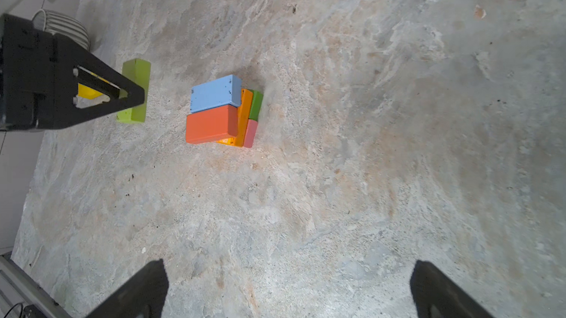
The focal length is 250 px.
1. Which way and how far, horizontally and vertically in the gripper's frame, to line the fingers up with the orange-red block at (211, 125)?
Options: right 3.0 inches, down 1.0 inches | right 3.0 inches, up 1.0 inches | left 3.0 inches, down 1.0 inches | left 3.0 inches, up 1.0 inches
left 3.0 inches, down 1.0 inches
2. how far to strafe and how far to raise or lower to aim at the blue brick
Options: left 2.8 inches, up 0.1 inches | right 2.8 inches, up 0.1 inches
left 2.8 inches, up 0.1 inches
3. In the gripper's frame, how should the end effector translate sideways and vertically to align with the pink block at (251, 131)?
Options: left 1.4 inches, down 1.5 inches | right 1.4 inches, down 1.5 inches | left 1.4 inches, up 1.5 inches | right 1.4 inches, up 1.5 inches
left 1.4 inches, down 1.5 inches
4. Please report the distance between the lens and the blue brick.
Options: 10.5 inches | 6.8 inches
10.5 inches
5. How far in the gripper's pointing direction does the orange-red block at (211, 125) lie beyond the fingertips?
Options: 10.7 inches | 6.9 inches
6.9 inches
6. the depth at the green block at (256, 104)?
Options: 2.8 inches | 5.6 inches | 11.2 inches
11.2 inches
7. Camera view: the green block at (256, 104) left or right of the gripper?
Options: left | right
left
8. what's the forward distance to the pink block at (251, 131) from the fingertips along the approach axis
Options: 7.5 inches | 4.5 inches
7.5 inches
